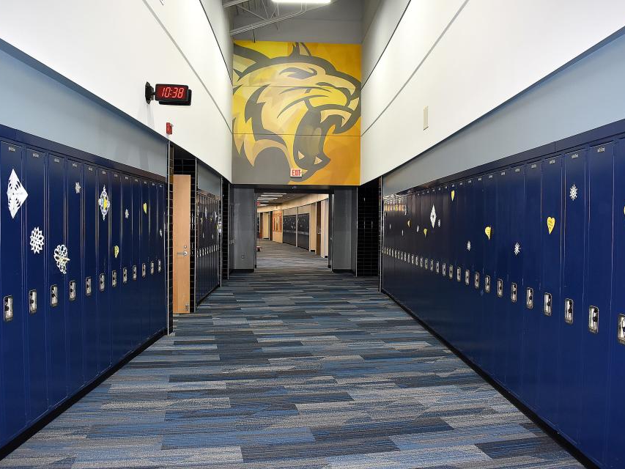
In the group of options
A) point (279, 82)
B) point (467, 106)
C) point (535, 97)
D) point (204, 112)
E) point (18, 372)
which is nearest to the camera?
point (18, 372)

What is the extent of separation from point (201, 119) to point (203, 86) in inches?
22.6

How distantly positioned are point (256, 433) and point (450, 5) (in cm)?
474

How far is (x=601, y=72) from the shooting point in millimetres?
2920

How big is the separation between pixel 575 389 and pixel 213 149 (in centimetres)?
743

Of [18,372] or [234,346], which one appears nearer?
[18,372]

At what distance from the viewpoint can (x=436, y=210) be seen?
20.4 ft

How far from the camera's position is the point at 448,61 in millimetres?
5582

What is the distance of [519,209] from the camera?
3.86 m

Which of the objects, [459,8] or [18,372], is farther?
[459,8]

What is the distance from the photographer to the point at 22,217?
9.78 ft

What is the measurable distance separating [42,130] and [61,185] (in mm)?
394

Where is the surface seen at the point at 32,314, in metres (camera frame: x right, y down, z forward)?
(-1.77, 0.50, 3.14)

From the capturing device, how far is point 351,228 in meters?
14.3

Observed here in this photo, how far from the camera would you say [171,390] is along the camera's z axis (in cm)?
417

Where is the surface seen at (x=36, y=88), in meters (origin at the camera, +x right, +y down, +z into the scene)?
(-1.76, -0.93, 3.17)

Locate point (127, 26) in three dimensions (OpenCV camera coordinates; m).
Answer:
(-1.64, -1.85, 4.41)

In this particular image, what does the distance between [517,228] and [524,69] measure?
1.19 metres

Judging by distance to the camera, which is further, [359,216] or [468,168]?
[359,216]

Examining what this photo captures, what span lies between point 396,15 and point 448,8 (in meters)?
3.04

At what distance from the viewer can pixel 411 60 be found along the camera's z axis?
23.8ft

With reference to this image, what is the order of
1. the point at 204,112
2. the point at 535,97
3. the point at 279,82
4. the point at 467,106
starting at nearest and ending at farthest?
the point at 535,97
the point at 467,106
the point at 204,112
the point at 279,82

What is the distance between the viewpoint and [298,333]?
6.44 metres
